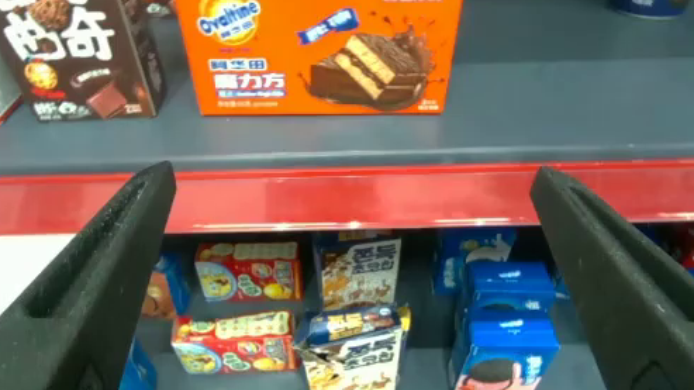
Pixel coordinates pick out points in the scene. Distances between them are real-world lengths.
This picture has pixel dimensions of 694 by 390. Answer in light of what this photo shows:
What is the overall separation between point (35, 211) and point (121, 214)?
247 mm

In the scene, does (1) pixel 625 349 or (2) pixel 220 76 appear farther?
(2) pixel 220 76

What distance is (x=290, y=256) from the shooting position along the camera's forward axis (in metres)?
0.625

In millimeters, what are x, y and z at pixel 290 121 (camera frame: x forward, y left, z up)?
(328, 39, 51)

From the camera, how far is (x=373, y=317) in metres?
0.507

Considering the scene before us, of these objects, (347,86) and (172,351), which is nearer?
(347,86)

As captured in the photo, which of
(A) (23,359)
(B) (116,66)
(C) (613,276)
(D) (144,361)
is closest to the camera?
(A) (23,359)

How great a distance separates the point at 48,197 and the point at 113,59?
0.100 m

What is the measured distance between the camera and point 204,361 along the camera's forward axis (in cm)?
58.5

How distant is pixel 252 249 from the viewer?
62.2cm

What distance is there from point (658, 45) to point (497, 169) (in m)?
0.244

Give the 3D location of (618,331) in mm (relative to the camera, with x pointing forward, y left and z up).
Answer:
(94, -53, -27)

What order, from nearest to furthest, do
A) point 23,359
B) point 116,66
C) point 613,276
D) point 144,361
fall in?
point 23,359 < point 613,276 < point 116,66 < point 144,361

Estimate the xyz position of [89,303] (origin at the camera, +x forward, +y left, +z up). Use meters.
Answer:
(0.081, 0.046, -0.019)

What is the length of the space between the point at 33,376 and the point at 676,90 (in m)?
0.436

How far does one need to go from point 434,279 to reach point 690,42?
0.418 meters

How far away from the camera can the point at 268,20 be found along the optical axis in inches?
11.29

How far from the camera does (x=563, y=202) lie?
0.378ft

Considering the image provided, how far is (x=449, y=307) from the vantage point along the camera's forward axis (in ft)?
2.300

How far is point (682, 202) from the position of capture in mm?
321

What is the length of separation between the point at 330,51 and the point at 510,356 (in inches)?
16.15

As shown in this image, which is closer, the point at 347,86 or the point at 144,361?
the point at 347,86

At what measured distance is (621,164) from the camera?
1.014 feet
